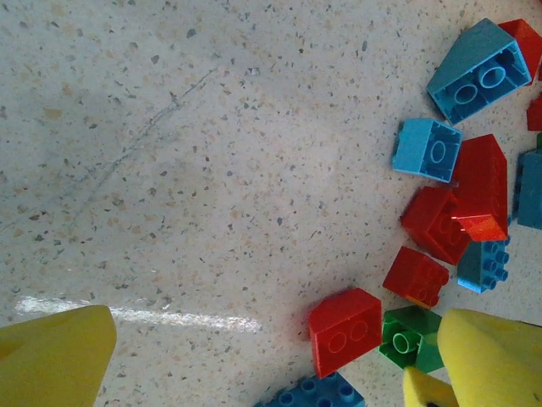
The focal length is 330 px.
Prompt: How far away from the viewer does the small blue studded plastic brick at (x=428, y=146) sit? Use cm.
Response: 19.1

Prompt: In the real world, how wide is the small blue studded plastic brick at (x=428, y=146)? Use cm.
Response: 3.7

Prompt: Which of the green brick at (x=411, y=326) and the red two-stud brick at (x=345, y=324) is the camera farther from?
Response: green brick

